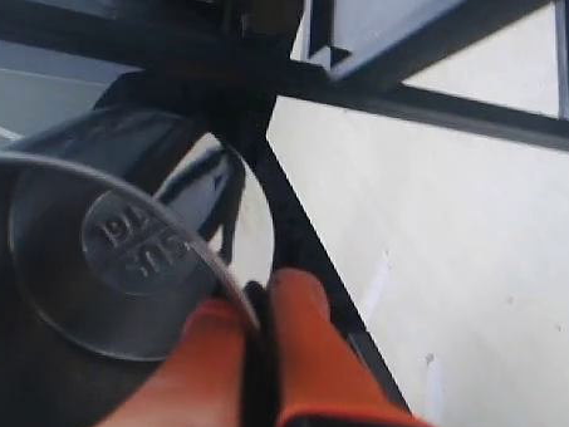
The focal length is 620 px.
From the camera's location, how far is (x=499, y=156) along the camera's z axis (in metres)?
0.44

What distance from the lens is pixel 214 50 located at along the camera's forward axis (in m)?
0.25

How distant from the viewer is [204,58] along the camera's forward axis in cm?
25.1

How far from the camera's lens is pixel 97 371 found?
15.6 centimetres

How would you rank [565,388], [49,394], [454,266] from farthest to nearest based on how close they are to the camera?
[454,266]
[565,388]
[49,394]

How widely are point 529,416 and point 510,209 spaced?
127mm

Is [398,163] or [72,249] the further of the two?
[398,163]

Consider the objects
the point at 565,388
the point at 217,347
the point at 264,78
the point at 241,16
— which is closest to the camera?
the point at 217,347

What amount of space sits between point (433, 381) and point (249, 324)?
41.9cm

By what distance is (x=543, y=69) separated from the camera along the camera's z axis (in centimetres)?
40.2

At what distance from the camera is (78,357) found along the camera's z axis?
0.16m

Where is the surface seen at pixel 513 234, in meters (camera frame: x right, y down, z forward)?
(0.150, 0.013, 0.417)

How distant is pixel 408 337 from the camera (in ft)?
1.71

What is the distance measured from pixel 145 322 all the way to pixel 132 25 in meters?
0.14

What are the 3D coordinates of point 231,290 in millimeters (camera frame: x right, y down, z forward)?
(-8, 12, 99)

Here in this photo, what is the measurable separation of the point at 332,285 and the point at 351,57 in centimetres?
44.2

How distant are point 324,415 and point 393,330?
482 mm

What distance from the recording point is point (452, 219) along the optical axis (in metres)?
0.48

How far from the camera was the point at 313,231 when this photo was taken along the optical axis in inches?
28.84

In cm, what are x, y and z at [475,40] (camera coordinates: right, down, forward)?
(6.4, -5.8, 20.5)

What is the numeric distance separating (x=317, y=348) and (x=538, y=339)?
34.1 cm

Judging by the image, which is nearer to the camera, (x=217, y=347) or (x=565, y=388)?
(x=217, y=347)

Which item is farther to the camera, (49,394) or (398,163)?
(398,163)
